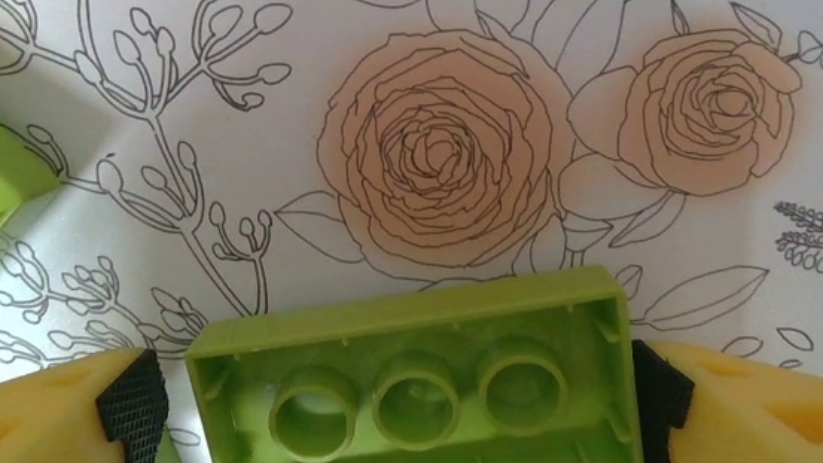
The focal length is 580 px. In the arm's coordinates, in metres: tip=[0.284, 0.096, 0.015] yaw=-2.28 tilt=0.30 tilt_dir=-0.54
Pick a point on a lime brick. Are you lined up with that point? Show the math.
Lime brick: at (412, 396)
Where the gripper would land: (394, 371)
Gap right in the image ≈ 0.002 m
Gap up in the image ≈ -0.004 m
Image right, in the arm's axes = (cos(yaw), sin(yaw)) = (cos(-2.28), sin(-2.28)) = (-0.651, -0.759)
Image up, in the arm's axes = (-sin(yaw), cos(yaw)) = (0.759, -0.651)
Move = gap right × image right + gap up × image up = 0.002 × (-0.651, -0.759) + (-0.004) × (0.759, -0.651) = (-0.004, 0.001) m
Target = tip + move = (0.284, 0.096) + (-0.004, 0.001) = (0.280, 0.097) m
Length of the move = √((-0.004)² + 0.001²) = 0.004 m
Lined up (within 0.02 m)? 0.004 < 0.02, so yes
